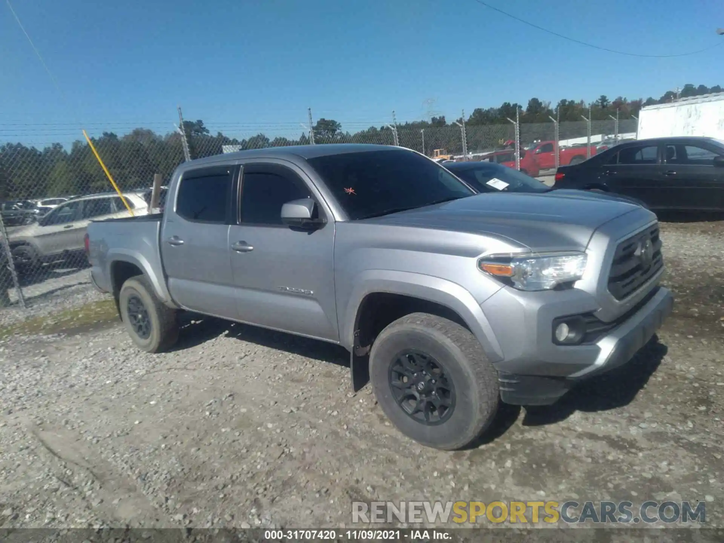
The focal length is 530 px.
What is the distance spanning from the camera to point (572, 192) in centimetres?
444

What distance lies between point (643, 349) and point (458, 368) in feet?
7.50

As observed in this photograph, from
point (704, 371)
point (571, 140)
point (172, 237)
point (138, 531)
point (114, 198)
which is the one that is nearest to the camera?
point (138, 531)

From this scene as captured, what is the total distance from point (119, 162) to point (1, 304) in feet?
12.3

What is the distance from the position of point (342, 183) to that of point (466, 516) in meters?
2.37

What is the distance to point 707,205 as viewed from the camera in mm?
8898

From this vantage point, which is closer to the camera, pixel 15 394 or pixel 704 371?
pixel 704 371

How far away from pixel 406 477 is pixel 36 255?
10614 millimetres

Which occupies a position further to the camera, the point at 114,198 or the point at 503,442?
the point at 114,198

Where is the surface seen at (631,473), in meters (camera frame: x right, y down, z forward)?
(1.52, 1.14, 2.96)

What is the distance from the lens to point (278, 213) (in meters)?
4.10

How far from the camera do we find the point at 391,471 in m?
3.22

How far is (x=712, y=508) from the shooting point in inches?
104

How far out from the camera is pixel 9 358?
243 inches

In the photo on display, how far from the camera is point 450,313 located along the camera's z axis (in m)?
3.28

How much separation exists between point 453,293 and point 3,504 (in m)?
3.09

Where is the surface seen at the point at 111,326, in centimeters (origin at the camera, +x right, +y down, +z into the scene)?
(-338, 74, 708)

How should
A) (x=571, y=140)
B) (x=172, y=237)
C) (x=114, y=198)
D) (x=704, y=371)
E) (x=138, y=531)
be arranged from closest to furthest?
(x=138, y=531) → (x=704, y=371) → (x=172, y=237) → (x=114, y=198) → (x=571, y=140)

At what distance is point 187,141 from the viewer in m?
10.3

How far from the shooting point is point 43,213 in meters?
10.9

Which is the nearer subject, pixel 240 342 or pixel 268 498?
pixel 268 498

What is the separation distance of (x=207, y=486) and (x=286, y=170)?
231cm

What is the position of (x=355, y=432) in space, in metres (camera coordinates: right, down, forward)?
(-0.04, 1.13, 3.69)
